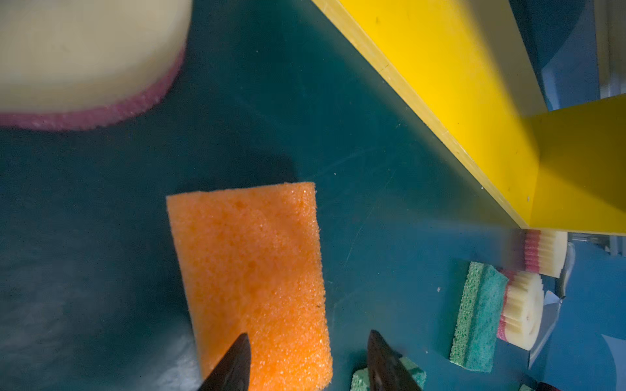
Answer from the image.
**Would a robot that believes the orange-topped sponge located at (246,234) is further right than the green sponge located at (485,282) in this view be mistaken?**
yes

**Suppose the orange-topped sponge located at (246,234) and the green sponge located at (485,282) swapped positions. From the camera's view, which side of the green sponge located at (485,282) would the orange-topped sponge located at (246,234) sit on, right or left?**
right

**Suppose the lens is sharp at the distance of the orange-topped sponge located at (246,234). Is the green sponge located at (485,282) blurry from being in front of the focus or behind the focus?**
behind the focus

**Does `assert z(the green sponge located at (485,282)) <= z(the orange-topped sponge located at (246,234))` pass, with z the distance along the camera's optical axis?**
no

